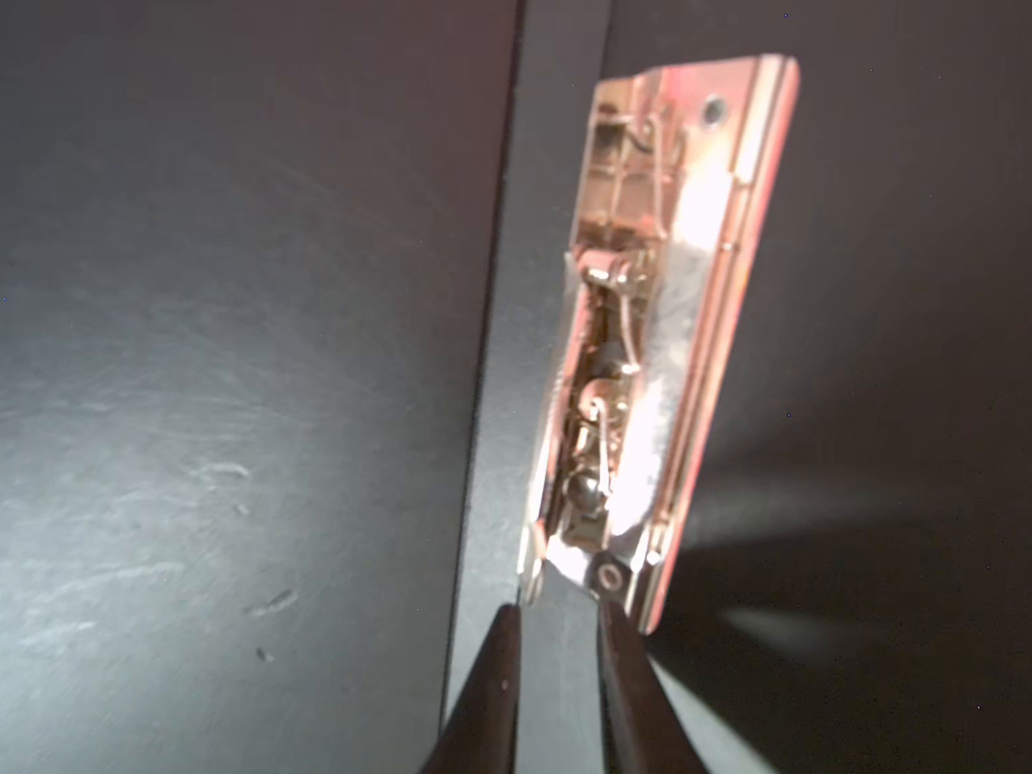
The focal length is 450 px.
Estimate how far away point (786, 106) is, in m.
0.068
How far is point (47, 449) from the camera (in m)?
0.086
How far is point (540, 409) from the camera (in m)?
0.109
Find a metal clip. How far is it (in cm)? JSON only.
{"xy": [686, 135], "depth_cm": 7.9}
